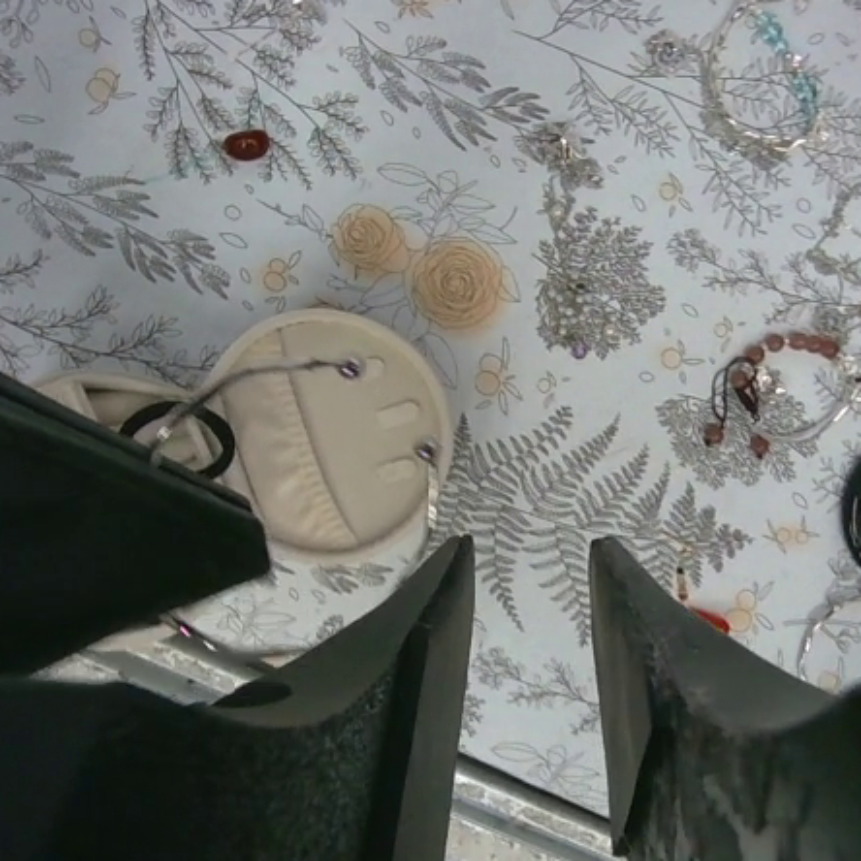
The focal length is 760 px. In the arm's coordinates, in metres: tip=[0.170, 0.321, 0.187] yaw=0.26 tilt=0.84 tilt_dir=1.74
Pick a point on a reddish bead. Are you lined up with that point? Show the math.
Reddish bead: at (251, 144)
Going straight down, the gripper lands at: (499, 484)
Gap right in the image: about -0.101 m
Gap up in the image: about 0.140 m
Image right, in the arm's axes = (cos(yaw), sin(yaw)) = (cos(0.26), sin(0.26)) = (0.966, 0.257)
Image up, in the arm's axes = (-sin(yaw), cos(yaw)) = (-0.257, 0.966)
Move = gap right * image right + gap up * image up = -0.101 * (0.966, 0.257) + 0.140 * (-0.257, 0.966) = (-0.134, 0.109) m
Target = tip + move = (0.170, 0.321) + (-0.134, 0.109) = (0.036, 0.430) m
Length of the move = sqrt((-0.134)^2 + 0.109^2) = 0.173 m
Lined up (within 0.02 m)? 0.173 >= 0.02, so no
